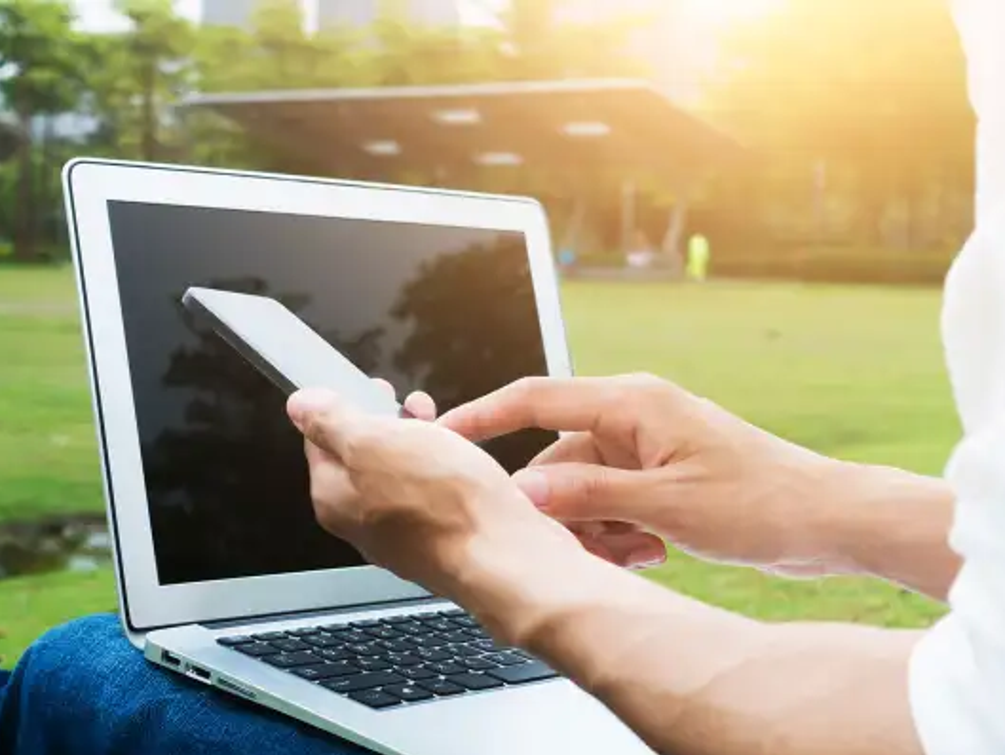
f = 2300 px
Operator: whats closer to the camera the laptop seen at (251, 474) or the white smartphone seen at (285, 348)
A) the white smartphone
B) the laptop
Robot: A
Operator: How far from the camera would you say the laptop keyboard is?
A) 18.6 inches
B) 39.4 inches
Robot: B
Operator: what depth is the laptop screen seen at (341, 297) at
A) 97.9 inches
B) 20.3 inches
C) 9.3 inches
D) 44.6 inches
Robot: D
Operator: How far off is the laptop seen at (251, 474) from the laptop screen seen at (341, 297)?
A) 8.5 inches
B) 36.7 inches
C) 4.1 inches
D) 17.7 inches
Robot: C
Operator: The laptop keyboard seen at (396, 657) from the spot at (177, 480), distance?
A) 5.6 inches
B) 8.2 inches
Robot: A
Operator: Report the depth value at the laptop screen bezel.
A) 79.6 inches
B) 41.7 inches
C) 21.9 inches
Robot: B
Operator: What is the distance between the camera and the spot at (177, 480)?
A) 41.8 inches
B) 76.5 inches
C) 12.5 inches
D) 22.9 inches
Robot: A
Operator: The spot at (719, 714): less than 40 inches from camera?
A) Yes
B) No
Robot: A
